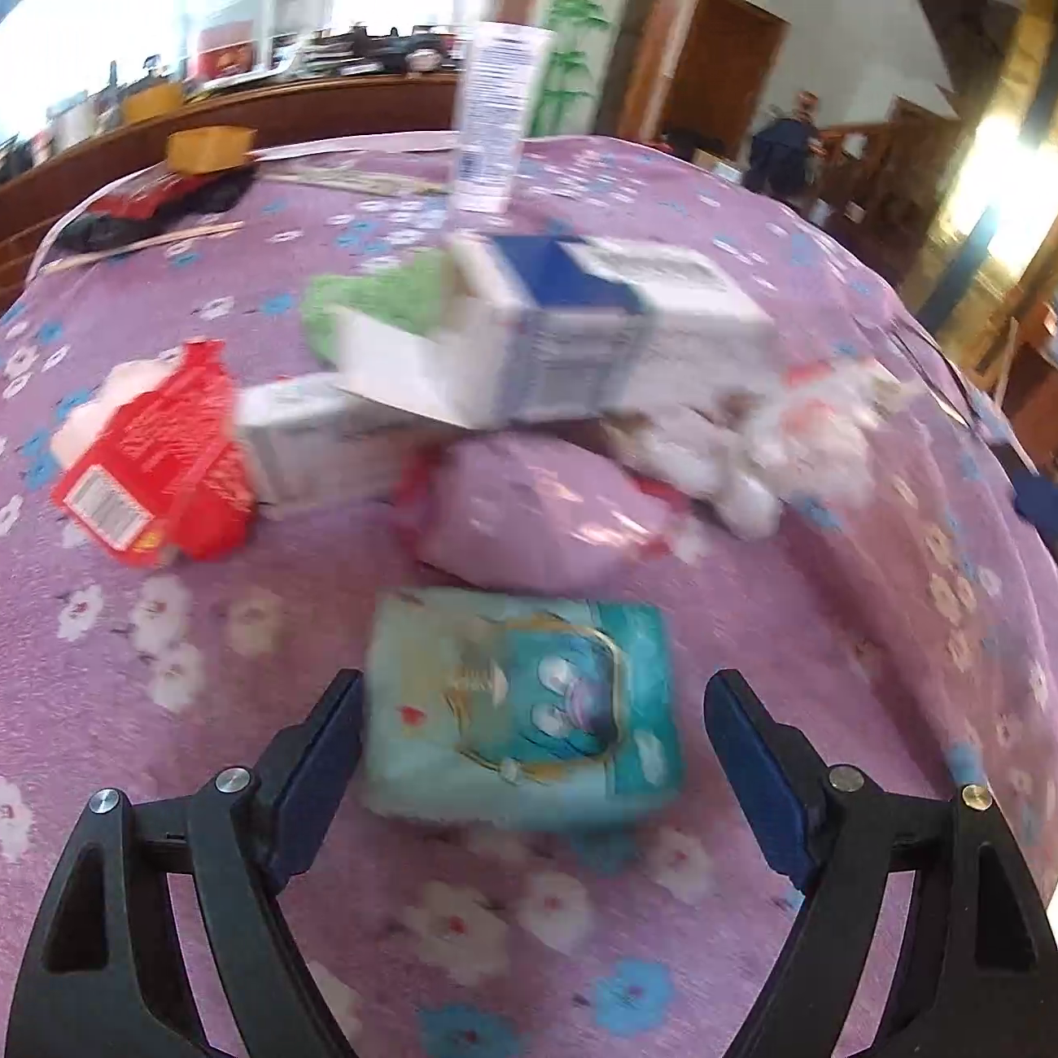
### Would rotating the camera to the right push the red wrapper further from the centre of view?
yes

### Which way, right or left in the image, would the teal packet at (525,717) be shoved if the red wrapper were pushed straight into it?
right

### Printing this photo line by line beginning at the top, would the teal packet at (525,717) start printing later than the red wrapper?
yes

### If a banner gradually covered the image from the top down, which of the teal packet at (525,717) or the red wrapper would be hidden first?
the red wrapper

